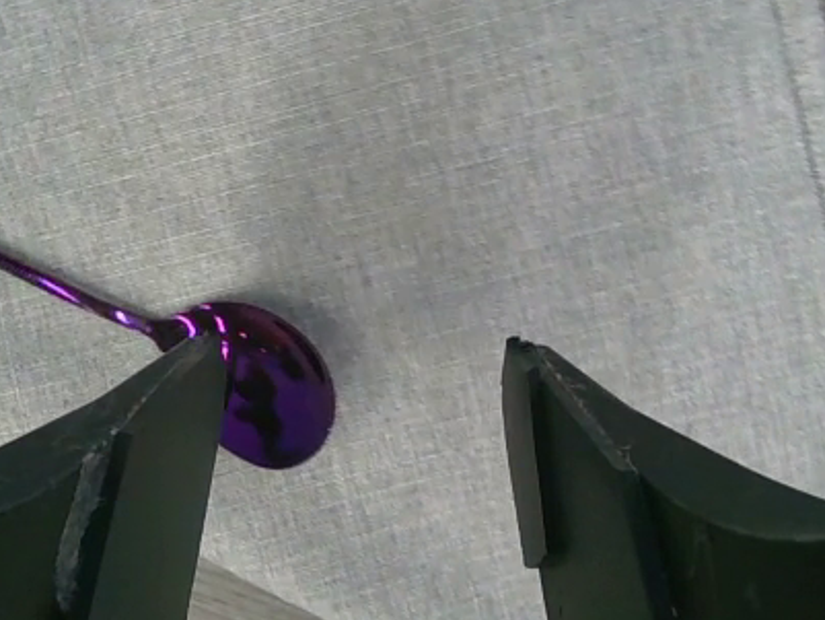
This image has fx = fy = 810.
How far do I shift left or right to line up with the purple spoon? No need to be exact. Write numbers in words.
Left: one inch
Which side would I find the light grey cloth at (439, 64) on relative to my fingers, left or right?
Right
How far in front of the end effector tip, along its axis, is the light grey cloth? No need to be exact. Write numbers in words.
Four inches
